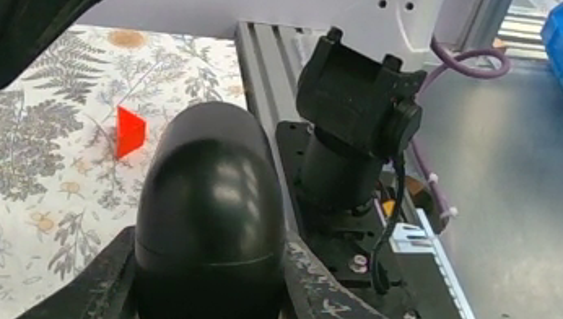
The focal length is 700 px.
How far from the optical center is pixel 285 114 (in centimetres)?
69.6

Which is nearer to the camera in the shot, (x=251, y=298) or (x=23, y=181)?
(x=251, y=298)

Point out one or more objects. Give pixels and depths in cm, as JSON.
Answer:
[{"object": "glossy black egg-shaped charging case", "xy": [209, 231], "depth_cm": 10.4}]

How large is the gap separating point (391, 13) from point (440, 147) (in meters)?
0.25

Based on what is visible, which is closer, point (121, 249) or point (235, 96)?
point (121, 249)

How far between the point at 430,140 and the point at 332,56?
0.24 metres

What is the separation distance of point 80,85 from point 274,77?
0.20 m

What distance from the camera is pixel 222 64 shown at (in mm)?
756

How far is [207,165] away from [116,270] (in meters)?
0.02

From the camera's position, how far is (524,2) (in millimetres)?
1072

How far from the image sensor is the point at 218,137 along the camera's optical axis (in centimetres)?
11.6

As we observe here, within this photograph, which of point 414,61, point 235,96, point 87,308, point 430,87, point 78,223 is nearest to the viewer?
point 87,308

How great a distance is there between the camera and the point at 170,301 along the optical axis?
0.338 feet

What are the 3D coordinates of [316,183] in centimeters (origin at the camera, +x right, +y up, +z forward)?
(2.6, -1.9, 56.8)

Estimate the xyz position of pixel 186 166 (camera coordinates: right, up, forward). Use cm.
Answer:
(-1.5, -0.1, 11.0)

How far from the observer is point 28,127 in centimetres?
59.8

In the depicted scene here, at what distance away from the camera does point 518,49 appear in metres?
0.93

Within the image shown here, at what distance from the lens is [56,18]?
0.14 m
